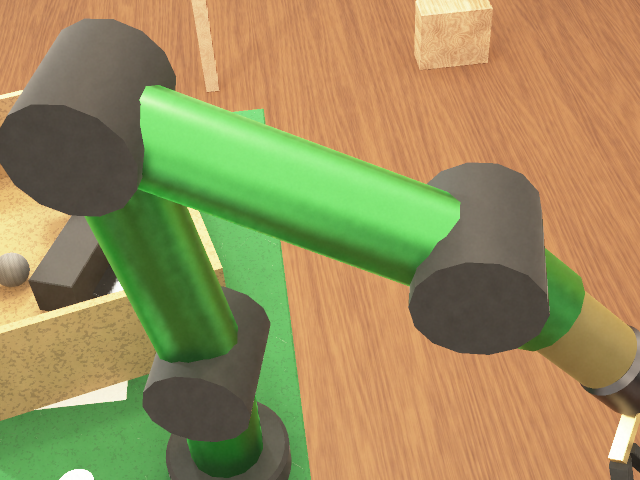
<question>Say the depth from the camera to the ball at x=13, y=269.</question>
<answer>Looking through the camera, the ball at x=13, y=269 is about 99.8 cm away.</answer>
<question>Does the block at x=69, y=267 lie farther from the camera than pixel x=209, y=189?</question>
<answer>yes</answer>
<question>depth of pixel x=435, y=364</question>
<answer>By my estimate, pixel x=435, y=364 is 205.0 cm from the camera.</answer>
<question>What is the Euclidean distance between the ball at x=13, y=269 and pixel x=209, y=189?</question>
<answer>In the real scene, the ball at x=13, y=269 and pixel x=209, y=189 are separated by 53.3 cm, point to point.</answer>
